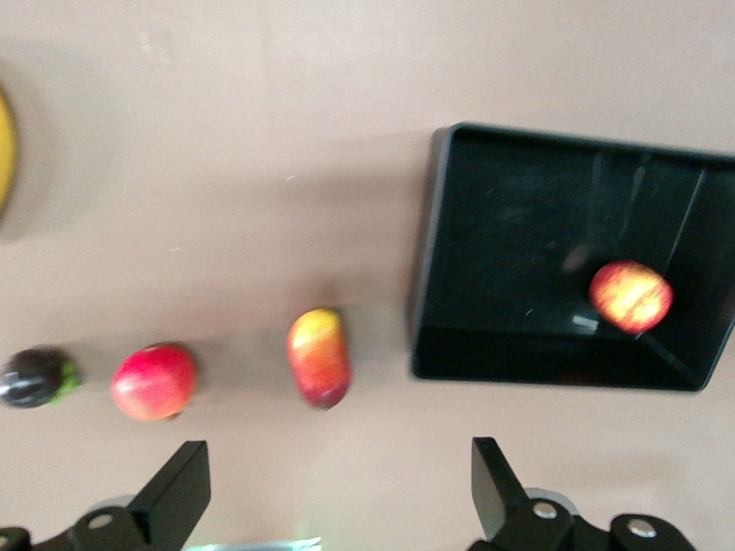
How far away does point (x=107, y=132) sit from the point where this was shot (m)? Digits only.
0.421
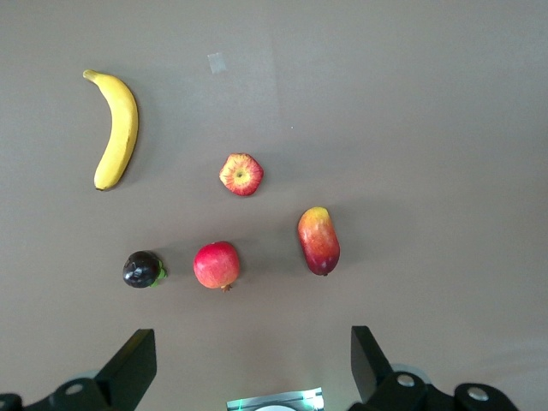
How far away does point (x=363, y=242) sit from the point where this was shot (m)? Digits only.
0.617
